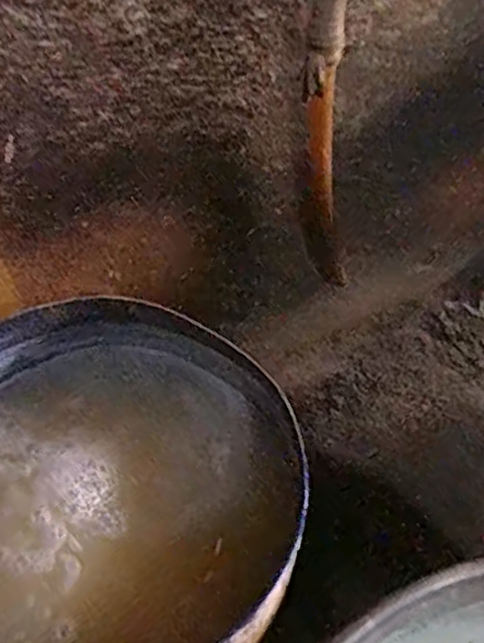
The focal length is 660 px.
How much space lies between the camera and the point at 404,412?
1.70 m

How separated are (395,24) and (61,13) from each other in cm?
62.4

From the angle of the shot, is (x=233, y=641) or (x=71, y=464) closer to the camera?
(x=233, y=641)

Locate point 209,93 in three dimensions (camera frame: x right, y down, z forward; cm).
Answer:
(-5.4, -37.4, 109.4)

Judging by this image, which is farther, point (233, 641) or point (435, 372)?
point (435, 372)

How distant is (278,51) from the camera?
3.685ft

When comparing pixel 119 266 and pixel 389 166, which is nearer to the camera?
pixel 119 266

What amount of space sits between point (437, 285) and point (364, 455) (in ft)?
1.69

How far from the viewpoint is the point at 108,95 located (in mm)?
1001

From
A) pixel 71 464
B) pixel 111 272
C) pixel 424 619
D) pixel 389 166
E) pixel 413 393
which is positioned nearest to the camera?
pixel 424 619

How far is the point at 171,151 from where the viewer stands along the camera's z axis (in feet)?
3.79

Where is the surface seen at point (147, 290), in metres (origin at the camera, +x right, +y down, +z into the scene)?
(-0.200, -0.065, 1.401)

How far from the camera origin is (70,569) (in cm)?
87.4

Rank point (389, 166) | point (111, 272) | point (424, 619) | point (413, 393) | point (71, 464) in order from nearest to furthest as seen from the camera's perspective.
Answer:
point (424, 619) → point (71, 464) → point (111, 272) → point (389, 166) → point (413, 393)

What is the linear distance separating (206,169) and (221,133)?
0.253 ft

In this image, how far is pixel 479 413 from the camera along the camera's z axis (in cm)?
169.3

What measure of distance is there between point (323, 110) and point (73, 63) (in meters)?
0.42

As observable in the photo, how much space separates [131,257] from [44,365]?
32.4 centimetres

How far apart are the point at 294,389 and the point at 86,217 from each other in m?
0.72

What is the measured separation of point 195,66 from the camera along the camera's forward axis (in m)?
1.05

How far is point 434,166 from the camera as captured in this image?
1.61m

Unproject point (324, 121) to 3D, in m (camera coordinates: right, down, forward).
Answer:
(0.141, -0.342, 1.144)

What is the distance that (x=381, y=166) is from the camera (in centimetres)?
154.4
